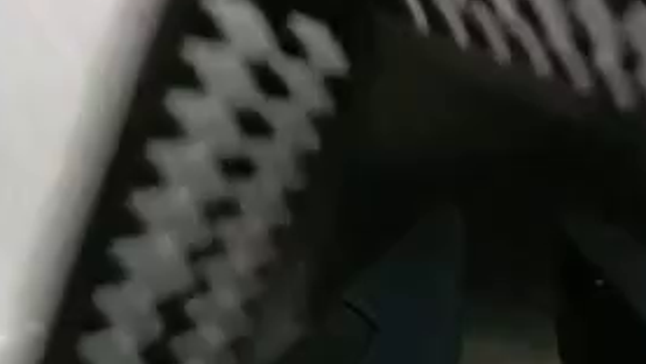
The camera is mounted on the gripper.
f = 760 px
Query: Tell me the distance from the viewpoint to the black basket located at (595, 122).
Result: 13.7 centimeters
Query: Check if the spot at (288, 103) is closer to camera than the spot at (416, 264). True or false?
Result: false
Query: Distance of the spot at (467, 122) from camera < 10 centimeters? True or false?
Result: false
Query: Roughly how far is the spot at (68, 159) from the black basket located at (595, 122) in the actual scene?
Result: 10.8 centimeters
